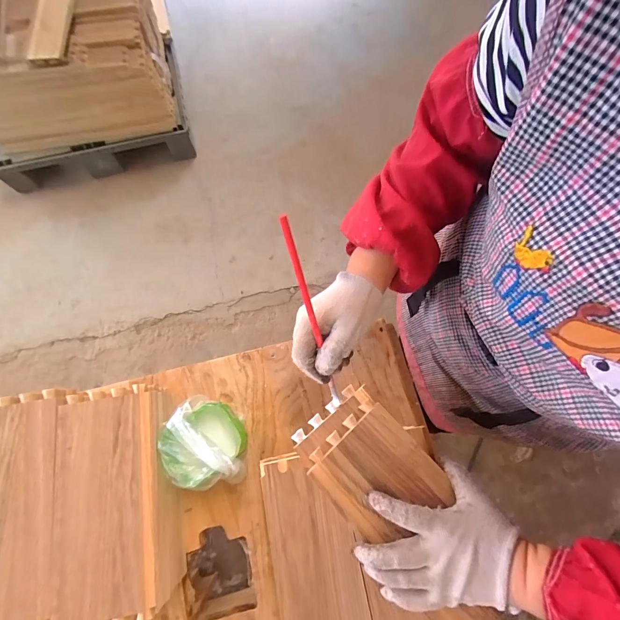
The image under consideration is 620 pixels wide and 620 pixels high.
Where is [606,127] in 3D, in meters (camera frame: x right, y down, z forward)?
(0.151, -0.092, 0.169)

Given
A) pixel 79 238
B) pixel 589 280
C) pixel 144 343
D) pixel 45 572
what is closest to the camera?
pixel 589 280

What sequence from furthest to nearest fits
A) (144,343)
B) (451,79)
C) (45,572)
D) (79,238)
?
(79,238), (144,343), (45,572), (451,79)

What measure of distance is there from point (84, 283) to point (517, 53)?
163.1cm

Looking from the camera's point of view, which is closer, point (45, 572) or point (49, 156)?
point (45, 572)

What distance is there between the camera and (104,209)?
5.212ft

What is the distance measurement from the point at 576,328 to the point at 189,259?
1.432 meters

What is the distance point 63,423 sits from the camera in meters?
0.410

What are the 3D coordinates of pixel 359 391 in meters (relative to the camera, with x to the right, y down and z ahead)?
(0.063, 0.103, 0.418)

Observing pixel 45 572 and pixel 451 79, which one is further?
pixel 45 572

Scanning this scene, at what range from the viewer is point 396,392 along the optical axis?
1.698 feet

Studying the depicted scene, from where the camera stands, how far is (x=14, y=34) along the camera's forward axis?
1264mm

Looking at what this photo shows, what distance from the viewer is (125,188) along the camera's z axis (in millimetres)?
1707

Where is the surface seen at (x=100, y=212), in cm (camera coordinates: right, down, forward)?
(-100.6, -46.9, 159.7)

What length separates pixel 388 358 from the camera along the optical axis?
53.2 centimetres

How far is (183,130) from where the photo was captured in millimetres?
1617

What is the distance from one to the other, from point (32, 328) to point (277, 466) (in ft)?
4.949

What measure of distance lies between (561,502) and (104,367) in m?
1.805

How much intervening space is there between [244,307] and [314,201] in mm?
668

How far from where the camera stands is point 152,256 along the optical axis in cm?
144.1

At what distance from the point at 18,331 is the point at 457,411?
170.1 centimetres

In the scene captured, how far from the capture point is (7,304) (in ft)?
4.732

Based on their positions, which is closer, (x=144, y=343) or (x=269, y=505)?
(x=269, y=505)
